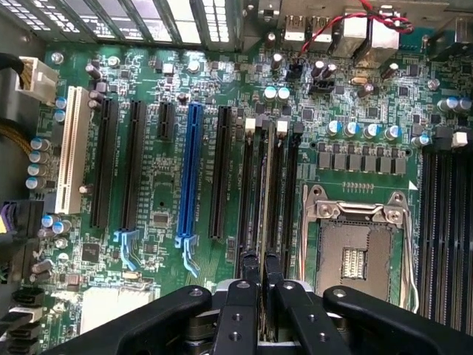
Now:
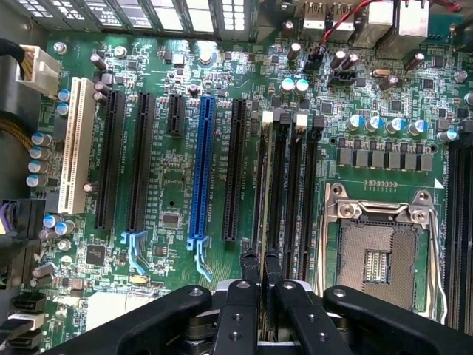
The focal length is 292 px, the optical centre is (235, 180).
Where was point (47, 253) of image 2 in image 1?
[45, 250]
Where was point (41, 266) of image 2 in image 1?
[40, 263]
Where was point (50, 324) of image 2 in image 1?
[48, 317]
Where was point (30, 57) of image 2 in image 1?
[29, 68]
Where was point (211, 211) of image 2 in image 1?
[199, 211]
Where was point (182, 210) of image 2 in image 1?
[171, 210]
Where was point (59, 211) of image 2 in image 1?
[56, 211]
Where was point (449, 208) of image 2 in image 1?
[422, 208]
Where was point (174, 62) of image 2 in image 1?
[164, 71]
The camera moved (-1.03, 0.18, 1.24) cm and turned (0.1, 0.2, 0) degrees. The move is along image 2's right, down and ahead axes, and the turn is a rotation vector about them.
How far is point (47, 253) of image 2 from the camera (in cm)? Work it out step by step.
Same point in image 1: (45, 250)
Lens distortion: small
With the camera's turn undone = (45, 250) rotated by (-0.1, -0.2, 0) degrees = (43, 251)
Shift in x = 43 - 47 = -4 px, too small to triangulate
Depth by eye ≈ 19.0 cm
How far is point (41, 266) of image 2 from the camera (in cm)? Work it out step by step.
Same point in image 1: (40, 263)
Lens distortion: small
With the camera's turn undone = (40, 263) rotated by (-0.1, -0.2, 0) degrees = (38, 264)
Shift in x = 38 - 41 = -3 px, too small to triangulate
Depth by eye ≈ 18.2 cm
